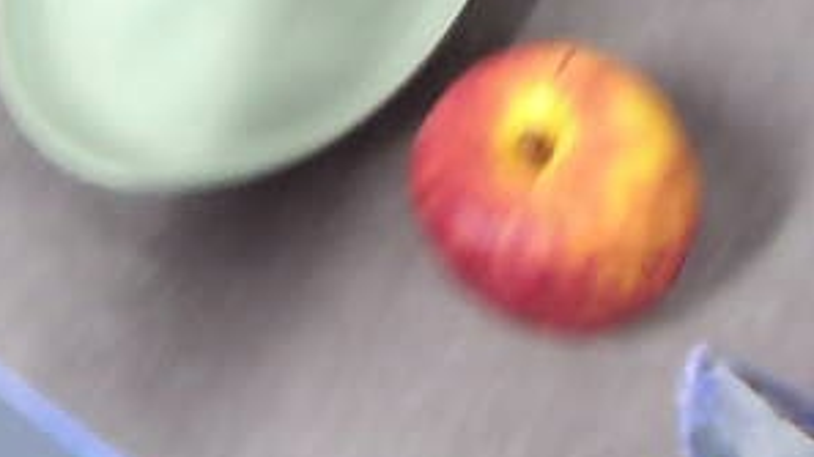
object width the apple:
7.2 cm.
